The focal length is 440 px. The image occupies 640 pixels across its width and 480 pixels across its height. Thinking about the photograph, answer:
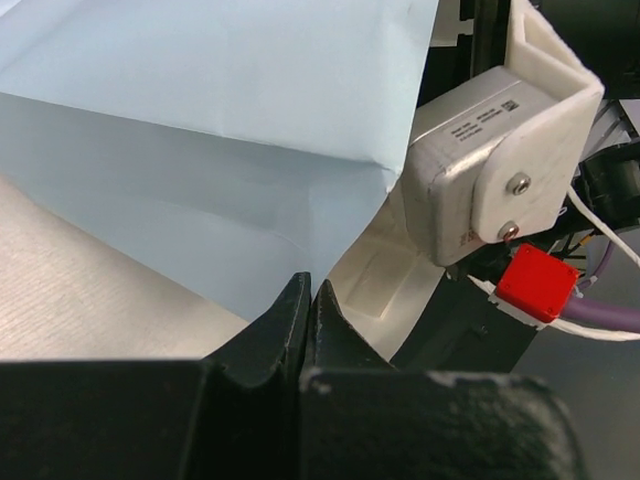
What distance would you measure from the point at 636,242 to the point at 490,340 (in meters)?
0.353

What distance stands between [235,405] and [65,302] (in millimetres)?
291

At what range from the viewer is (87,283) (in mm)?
295

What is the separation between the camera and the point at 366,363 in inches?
3.05

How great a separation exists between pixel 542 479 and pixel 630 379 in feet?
2.216

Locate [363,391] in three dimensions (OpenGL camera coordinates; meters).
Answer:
(0.003, -0.011, -0.032)

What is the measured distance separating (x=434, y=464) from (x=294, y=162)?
0.113 meters

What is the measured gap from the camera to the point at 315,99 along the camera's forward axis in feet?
0.409

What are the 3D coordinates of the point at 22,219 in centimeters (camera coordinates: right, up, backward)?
(-19.6, 1.4, -28.6)

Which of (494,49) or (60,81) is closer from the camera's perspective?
(494,49)

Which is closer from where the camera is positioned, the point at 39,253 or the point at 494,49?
the point at 494,49

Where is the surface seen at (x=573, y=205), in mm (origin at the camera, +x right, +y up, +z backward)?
(273, 37, -459)

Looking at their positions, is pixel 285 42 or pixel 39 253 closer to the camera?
pixel 285 42

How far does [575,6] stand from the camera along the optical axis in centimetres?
13.4

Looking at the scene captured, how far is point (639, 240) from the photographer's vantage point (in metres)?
0.629

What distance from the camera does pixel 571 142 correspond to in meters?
0.104

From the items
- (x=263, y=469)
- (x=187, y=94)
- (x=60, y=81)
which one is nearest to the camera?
(x=263, y=469)

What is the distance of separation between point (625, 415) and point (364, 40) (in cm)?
62.0

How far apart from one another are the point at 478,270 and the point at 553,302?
2.2 centimetres

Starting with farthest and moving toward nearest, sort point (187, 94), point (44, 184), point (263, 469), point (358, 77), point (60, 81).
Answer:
1. point (44, 184)
2. point (60, 81)
3. point (187, 94)
4. point (358, 77)
5. point (263, 469)

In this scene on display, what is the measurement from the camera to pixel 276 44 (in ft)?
0.433

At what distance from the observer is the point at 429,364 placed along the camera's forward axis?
1.331ft

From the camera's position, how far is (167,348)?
1.013 feet
